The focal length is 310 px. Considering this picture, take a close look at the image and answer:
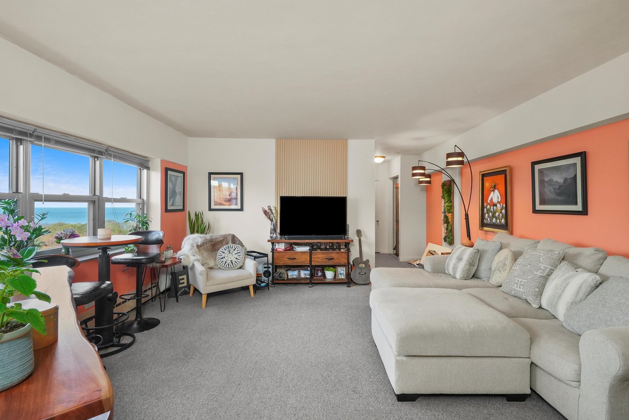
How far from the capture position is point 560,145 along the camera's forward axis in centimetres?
315

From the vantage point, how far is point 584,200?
284 centimetres

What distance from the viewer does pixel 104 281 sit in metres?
2.93

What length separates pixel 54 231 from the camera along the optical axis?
3.04 m

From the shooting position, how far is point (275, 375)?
2347mm

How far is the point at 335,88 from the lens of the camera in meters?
3.09

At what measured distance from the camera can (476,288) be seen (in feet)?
9.85

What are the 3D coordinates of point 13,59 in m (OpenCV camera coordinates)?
(-2.22, -1.11, 2.30)

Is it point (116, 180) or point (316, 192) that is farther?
point (316, 192)

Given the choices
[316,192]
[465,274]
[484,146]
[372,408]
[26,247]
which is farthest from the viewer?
[316,192]

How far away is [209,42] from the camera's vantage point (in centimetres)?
225

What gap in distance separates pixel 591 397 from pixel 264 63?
305 centimetres

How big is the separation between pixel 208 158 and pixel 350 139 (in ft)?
8.21

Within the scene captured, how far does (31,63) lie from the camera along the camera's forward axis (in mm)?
2441

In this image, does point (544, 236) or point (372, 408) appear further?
point (544, 236)

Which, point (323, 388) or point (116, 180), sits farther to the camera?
point (116, 180)

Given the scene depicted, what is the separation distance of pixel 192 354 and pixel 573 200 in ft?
12.6

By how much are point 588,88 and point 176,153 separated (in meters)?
5.15

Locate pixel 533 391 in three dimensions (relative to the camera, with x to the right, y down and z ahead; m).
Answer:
(1.50, 1.24, 2.10)

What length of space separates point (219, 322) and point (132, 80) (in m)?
2.59

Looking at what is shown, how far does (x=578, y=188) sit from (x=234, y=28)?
11.0 ft

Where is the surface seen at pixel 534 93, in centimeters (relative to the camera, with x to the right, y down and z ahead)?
(228, -121, 312)

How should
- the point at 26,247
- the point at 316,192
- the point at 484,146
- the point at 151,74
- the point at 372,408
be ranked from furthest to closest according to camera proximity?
the point at 316,192
the point at 484,146
the point at 151,74
the point at 26,247
the point at 372,408
